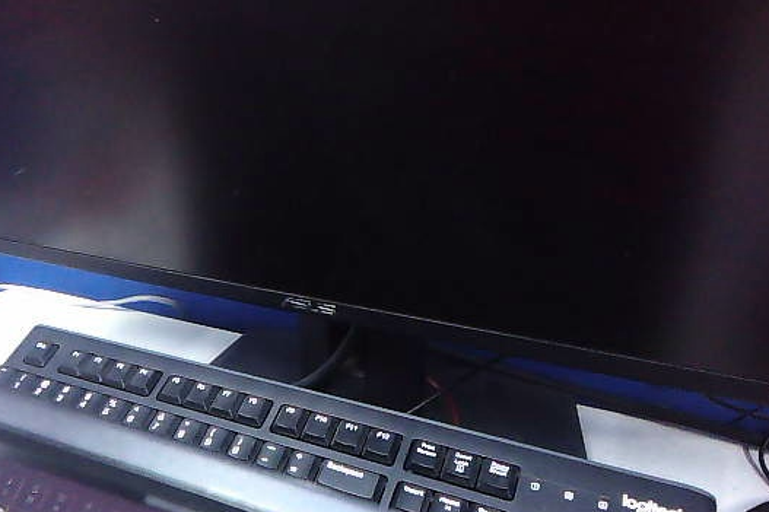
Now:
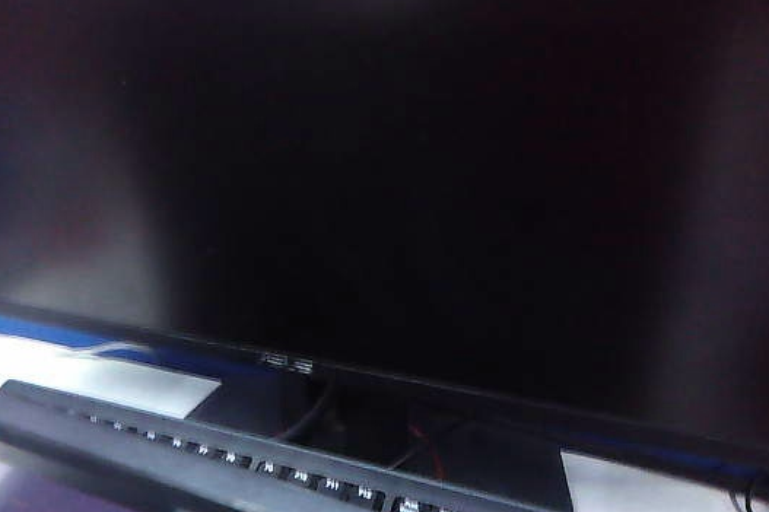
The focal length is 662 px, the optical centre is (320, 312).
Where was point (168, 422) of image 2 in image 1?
[193, 366]
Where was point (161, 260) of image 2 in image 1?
[190, 203]
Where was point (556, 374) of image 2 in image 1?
[576, 314]
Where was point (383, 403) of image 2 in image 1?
[403, 350]
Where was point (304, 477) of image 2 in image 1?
[324, 419]
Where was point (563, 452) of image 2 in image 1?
[577, 404]
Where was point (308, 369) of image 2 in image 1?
[331, 310]
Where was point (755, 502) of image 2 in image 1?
[768, 455]
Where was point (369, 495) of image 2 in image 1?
[388, 436]
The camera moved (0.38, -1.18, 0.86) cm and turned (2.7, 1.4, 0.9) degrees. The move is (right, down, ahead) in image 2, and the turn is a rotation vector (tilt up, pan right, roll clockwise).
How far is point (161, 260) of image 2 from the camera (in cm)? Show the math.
Same point in image 1: (190, 203)
Lens distortion: small
With the camera's turn undone = (190, 203) rotated by (-2.7, -1.4, -0.9) degrees = (173, 237)
Shift in y = 237 - 260 = -23 px
Pixels from centre = 237 - 312 = -75 px
Depth = (focal length * move down - pixels from centre * move ahead) / shift = (662 * (-1.18) - (-75) * 0.86) / (-23) = (-781.16 - (-64.5)) / (-23) = -716.66 / (-23) = 31.2 cm
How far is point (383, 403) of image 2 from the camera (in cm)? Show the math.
Same point in image 1: (403, 350)
Lens distortion: small
With the camera's turn undone = (403, 350) rotated by (-2.7, -1.4, -0.9) degrees = (388, 380)
Shift in y = 380 - 403 = -23 px
Pixels from centre = 380 - 312 = 68 px
Depth = (focal length * move down - pixels from centre * move ahead) / shift = (662 * (-1.18) - 68 * 0.86) / (-23) = (-781.16 - 58.48) / (-23) = -839.64 / (-23) = 36.5 cm
